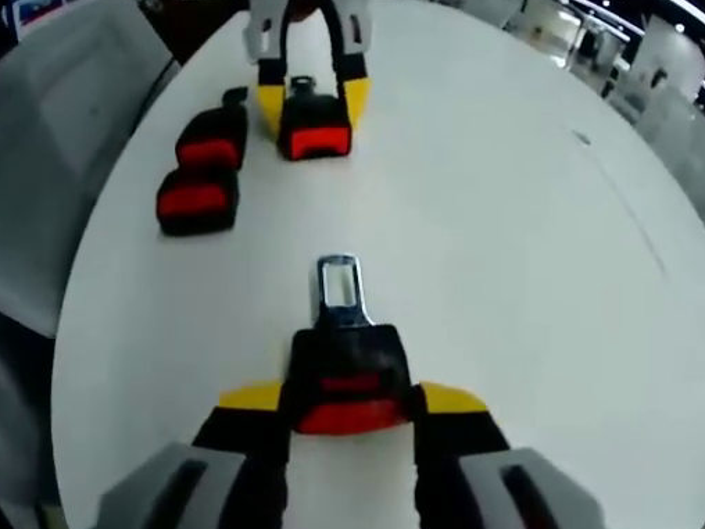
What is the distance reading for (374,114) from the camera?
0.26 meters

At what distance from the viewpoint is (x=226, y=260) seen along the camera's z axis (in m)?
0.16

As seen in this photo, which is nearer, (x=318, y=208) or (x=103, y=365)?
(x=103, y=365)

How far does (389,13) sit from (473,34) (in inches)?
11.03

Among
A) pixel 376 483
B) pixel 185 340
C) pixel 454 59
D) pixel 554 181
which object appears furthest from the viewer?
pixel 454 59

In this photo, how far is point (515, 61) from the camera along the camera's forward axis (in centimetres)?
53.7

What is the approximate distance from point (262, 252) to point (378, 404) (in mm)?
106

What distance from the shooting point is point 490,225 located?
0.19m

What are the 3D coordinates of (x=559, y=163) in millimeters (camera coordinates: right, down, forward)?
(244, -116, 266)

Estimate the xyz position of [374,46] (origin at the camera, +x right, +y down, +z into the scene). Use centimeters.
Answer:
(4.1, -37.2, 40.1)

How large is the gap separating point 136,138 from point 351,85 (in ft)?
0.73

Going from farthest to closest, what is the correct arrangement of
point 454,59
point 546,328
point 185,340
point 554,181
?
1. point 454,59
2. point 554,181
3. point 546,328
4. point 185,340

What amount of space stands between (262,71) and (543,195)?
0.849 feet

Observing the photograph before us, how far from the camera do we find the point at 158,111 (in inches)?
9.86

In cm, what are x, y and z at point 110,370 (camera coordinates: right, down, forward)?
(-13.2, 6.0, 11.3)

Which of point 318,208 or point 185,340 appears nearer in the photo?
point 185,340

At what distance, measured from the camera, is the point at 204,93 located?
10.69 inches

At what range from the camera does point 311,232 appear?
17.5 centimetres

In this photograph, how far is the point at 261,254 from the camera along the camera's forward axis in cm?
16.3

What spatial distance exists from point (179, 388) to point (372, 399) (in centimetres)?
9.4

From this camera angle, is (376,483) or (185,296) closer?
(376,483)

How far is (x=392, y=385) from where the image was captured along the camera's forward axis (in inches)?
4.22

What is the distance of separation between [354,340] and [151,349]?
0.11 m
